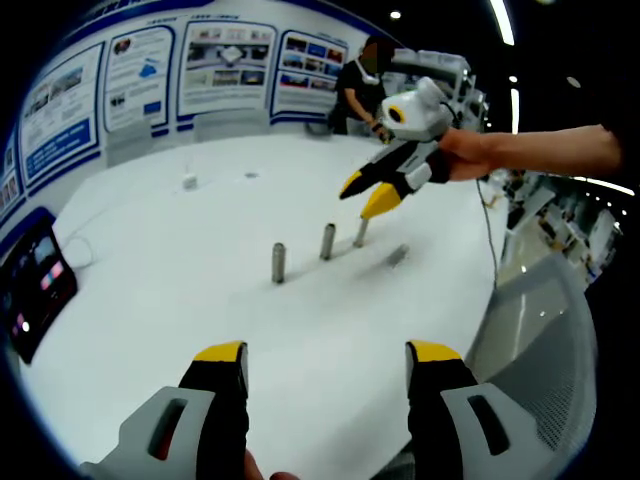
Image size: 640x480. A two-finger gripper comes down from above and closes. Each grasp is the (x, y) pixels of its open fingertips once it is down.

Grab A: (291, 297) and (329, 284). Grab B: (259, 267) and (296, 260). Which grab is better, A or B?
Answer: B

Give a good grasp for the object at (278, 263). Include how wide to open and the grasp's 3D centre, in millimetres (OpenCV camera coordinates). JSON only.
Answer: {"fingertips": [[264, 265], [294, 266]], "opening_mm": 36, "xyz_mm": [-52, 25, 248]}

